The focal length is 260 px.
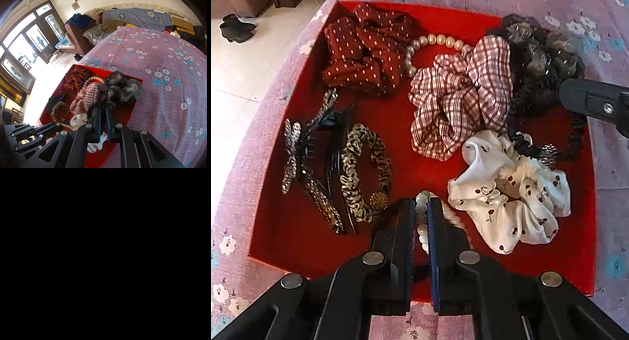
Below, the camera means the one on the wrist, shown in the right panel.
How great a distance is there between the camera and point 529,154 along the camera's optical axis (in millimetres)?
169

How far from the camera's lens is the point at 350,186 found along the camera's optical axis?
0.148 meters

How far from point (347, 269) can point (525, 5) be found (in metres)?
0.338

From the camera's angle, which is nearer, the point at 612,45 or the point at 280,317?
the point at 280,317

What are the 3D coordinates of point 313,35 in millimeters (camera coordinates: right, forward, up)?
(-116, 240, 140)

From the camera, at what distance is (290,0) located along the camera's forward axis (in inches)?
49.17

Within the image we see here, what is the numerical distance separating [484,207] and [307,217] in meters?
0.126

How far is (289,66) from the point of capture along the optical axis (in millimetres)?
228

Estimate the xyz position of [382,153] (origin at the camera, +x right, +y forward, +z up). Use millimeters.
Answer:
(-27, 191, 12)

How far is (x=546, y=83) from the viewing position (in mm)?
169

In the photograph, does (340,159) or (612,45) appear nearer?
(340,159)

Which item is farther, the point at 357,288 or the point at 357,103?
the point at 357,103

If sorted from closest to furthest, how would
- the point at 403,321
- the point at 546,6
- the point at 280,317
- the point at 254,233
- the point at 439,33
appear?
the point at 280,317 → the point at 254,233 → the point at 403,321 → the point at 439,33 → the point at 546,6

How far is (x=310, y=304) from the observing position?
0.230 feet

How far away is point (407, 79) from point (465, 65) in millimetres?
62

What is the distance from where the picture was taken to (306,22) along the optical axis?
125.5 centimetres

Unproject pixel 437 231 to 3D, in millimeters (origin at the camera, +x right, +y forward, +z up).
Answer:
(6, 98, -23)

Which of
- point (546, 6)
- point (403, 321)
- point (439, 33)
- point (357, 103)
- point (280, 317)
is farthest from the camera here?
point (546, 6)

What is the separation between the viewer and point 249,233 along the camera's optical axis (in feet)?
0.581

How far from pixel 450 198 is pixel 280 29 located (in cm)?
161.8

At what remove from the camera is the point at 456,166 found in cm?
19.7

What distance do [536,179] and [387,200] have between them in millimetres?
104

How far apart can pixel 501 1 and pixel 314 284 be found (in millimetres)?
337
